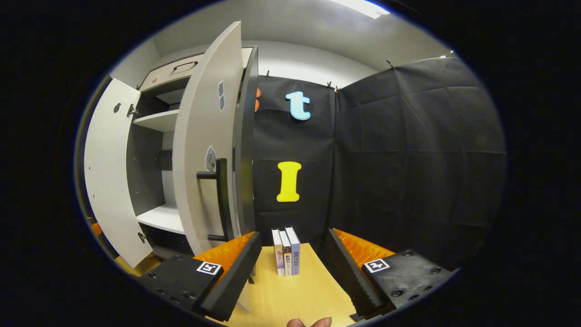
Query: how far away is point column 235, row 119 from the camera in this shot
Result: ~13.8 inches
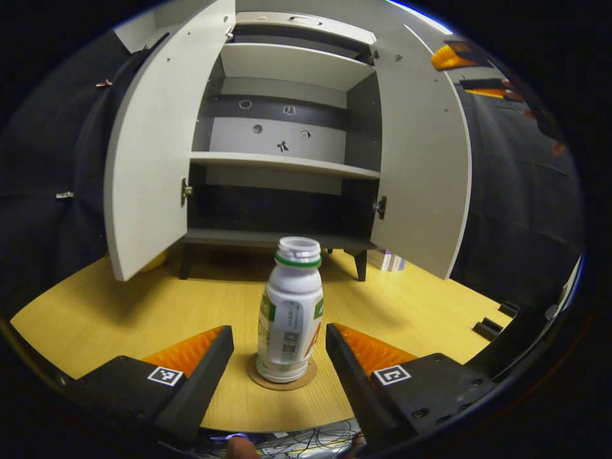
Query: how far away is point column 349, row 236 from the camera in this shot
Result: ~23.3 inches
